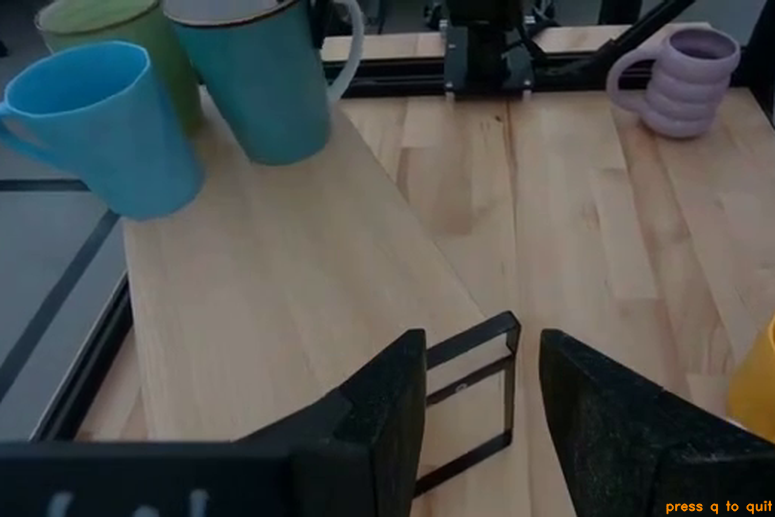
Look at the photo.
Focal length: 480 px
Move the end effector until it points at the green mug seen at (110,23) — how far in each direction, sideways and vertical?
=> 256 millimeters left, 107 millimeters up
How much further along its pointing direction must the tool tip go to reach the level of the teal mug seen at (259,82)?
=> about 259 millimeters
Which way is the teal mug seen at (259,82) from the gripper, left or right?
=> left
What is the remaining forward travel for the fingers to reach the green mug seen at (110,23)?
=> about 289 millimeters
